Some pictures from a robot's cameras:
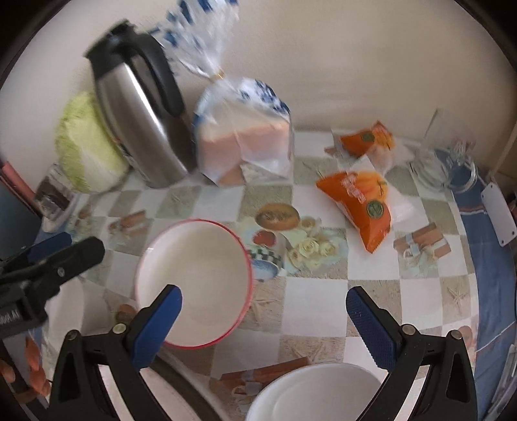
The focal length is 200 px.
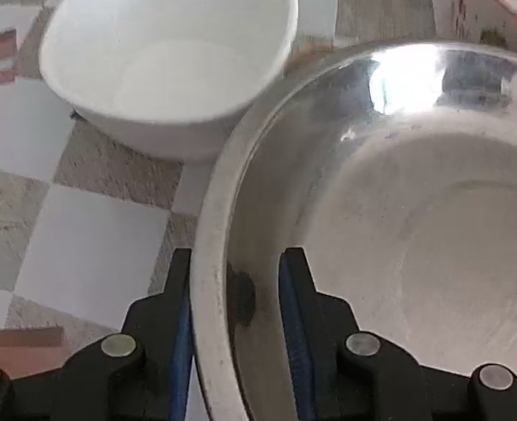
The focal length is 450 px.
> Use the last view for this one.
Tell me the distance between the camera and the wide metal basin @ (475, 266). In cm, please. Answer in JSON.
{"result_cm": 15.8}
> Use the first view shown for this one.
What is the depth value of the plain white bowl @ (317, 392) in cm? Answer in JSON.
{"result_cm": 12.5}
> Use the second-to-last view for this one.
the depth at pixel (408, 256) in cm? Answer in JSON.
{"result_cm": 19.1}
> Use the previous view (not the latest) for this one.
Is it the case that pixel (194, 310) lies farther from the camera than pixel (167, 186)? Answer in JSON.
{"result": false}
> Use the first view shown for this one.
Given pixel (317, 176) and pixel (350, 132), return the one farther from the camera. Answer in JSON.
{"result": "pixel (350, 132)"}
